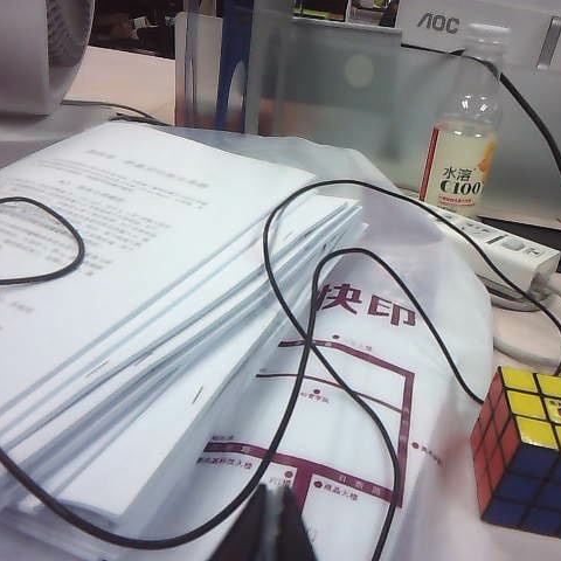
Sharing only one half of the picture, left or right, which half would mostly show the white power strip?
Right

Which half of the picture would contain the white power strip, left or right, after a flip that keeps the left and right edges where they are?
Right

